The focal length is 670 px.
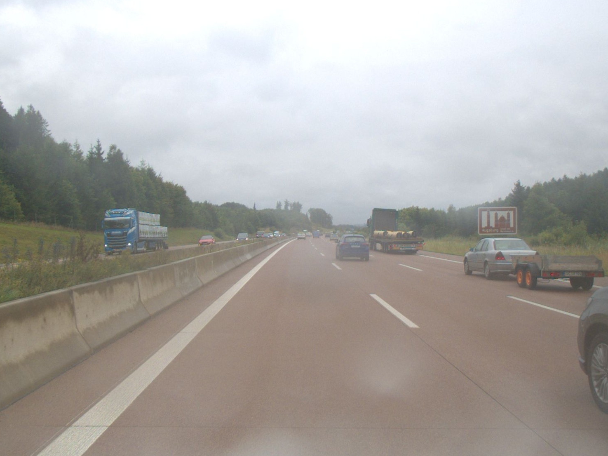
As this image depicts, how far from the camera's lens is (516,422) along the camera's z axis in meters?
5.48

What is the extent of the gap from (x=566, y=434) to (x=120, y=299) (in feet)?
23.6

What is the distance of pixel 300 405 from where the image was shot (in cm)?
598

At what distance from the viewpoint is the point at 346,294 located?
1674 centimetres

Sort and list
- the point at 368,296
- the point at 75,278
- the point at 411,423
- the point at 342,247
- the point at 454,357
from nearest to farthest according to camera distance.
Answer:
the point at 411,423
the point at 454,357
the point at 75,278
the point at 368,296
the point at 342,247

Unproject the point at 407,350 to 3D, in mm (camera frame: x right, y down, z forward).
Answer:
(1387, 1556, 8859)

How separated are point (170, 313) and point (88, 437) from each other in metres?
7.84

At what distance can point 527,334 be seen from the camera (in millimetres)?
10376

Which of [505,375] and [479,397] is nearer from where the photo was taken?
[479,397]

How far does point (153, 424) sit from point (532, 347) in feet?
18.9

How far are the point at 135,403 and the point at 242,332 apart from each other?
420 cm

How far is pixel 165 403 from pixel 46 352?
1.85 meters

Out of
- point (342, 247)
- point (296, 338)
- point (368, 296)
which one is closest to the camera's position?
point (296, 338)

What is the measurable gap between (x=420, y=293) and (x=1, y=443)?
13517mm

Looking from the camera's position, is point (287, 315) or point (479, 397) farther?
point (287, 315)

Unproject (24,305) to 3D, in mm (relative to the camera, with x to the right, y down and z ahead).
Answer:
(-2848, 756, 6795)

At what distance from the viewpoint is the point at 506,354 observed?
8634mm

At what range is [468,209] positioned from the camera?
51594 mm

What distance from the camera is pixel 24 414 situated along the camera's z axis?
5.64 m

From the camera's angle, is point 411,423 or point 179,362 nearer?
point 411,423

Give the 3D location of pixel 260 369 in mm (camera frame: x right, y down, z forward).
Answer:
(-500, 1535, 7588)

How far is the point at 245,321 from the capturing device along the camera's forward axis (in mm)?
11684

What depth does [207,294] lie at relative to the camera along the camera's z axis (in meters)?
16.8
